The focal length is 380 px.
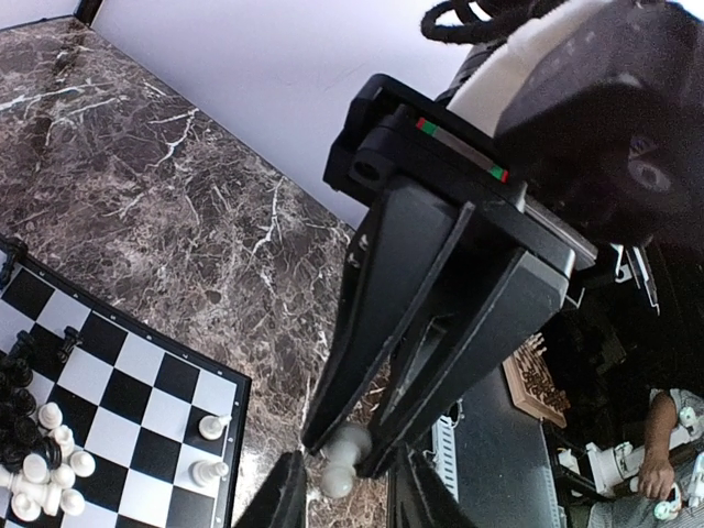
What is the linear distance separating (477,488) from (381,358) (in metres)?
0.48

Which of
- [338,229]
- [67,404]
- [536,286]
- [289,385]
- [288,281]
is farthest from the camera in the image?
[338,229]

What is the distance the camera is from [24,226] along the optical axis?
0.766 ft

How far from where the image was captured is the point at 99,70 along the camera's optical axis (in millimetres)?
401

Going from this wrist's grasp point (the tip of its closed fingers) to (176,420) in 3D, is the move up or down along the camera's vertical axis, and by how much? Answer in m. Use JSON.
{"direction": "down", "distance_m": 0.055}

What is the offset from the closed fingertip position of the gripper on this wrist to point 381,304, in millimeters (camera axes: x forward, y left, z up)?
(3, -7, 44)

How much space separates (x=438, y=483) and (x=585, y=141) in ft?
0.24

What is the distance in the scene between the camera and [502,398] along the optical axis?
0.65 meters

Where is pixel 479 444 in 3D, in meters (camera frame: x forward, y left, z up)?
(0.504, -0.206, -0.271)

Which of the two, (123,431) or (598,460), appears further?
(598,460)

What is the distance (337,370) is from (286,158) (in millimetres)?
592

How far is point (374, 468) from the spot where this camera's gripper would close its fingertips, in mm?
11

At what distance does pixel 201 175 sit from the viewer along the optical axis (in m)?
0.44

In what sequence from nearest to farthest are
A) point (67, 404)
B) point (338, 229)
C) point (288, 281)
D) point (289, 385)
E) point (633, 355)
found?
point (67, 404), point (289, 385), point (288, 281), point (338, 229), point (633, 355)

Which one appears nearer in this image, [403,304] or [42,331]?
[403,304]

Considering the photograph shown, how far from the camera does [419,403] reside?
9.5cm

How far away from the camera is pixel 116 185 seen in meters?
0.33

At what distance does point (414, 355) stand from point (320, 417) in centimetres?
3.2

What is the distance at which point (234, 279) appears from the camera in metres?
0.38

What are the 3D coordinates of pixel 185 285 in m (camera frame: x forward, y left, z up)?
(0.330, 0.146, -0.018)

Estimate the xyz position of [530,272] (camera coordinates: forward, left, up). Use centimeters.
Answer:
(9.2, -5.0, -0.2)

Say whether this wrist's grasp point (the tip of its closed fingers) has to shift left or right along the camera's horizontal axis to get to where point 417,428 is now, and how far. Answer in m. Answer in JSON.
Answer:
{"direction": "right", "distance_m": 0.018}

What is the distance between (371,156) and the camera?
95 mm

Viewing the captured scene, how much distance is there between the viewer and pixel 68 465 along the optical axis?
0.16 meters

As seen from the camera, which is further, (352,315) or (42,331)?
(42,331)

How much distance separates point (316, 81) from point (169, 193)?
1.036ft
